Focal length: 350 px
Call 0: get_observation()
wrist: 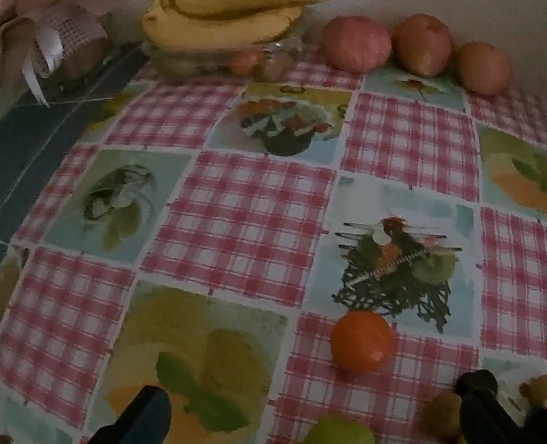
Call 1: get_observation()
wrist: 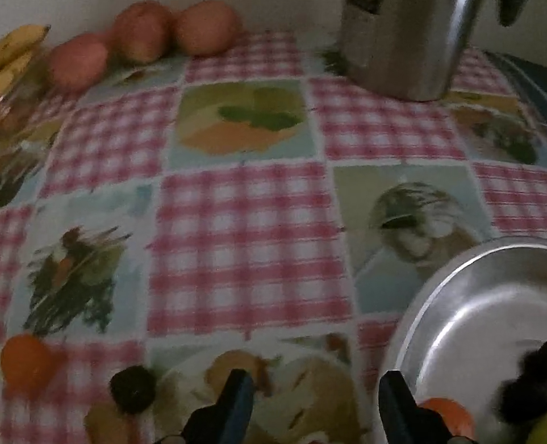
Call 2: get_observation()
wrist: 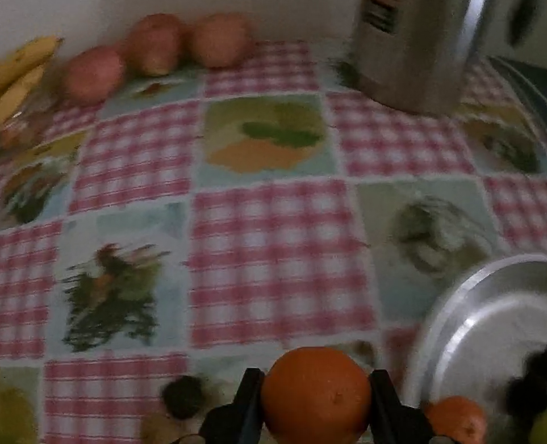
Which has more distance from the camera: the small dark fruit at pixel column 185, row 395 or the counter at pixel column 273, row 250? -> The farther one is the counter.
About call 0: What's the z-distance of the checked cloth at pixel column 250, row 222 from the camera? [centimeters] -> Close to 26.7 cm.
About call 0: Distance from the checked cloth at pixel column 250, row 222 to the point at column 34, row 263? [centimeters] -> That's roughly 20.7 cm.
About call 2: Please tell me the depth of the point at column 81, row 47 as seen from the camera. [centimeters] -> I'd estimate 37.9 cm.
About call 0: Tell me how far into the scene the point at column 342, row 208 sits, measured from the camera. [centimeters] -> The point at column 342, row 208 sits about 26.7 cm away.
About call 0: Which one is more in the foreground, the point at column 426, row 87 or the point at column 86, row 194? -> The point at column 86, row 194 sits closer.
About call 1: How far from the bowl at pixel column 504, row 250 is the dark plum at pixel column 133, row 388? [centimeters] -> roughly 22.9 cm
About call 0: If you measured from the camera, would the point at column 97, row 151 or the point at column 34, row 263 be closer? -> The point at column 34, row 263.
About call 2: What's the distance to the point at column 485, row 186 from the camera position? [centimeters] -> I'd say 27.4 cm.
